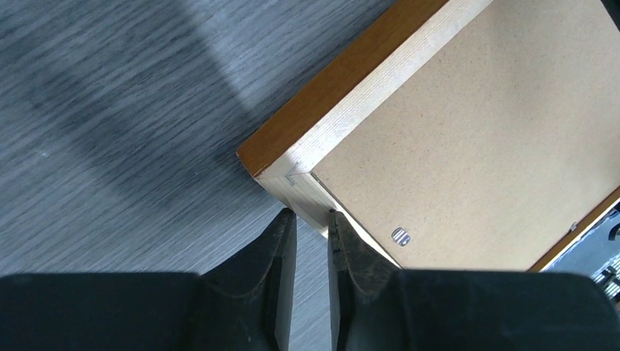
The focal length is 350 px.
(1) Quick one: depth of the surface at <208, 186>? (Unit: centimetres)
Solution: 13.4 cm
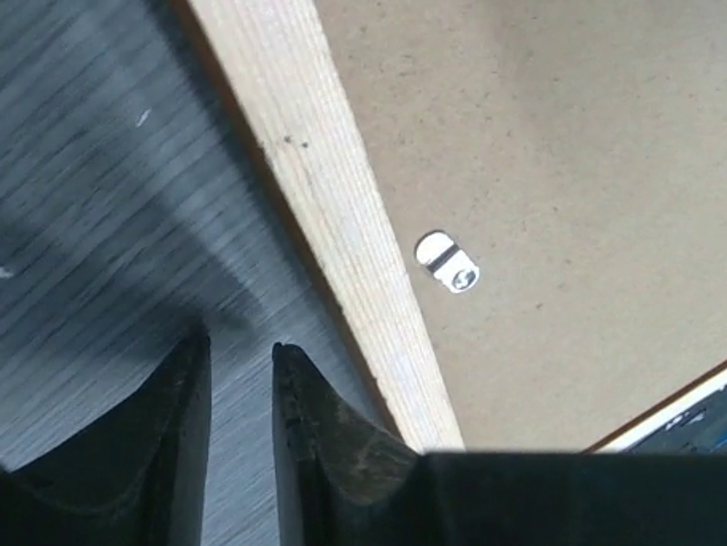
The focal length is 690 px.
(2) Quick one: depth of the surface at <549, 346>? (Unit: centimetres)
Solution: 19.6 cm
